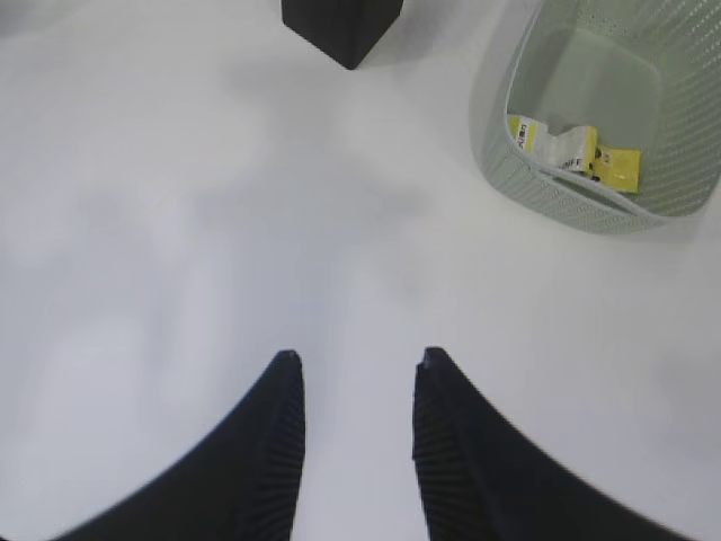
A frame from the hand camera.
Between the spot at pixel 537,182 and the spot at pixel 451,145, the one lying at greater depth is the spot at pixel 451,145.
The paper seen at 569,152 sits 43.6 cm from the camera.
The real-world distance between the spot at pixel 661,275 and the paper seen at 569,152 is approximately 12.2 cm.
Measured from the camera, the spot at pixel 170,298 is 40.4 cm away.
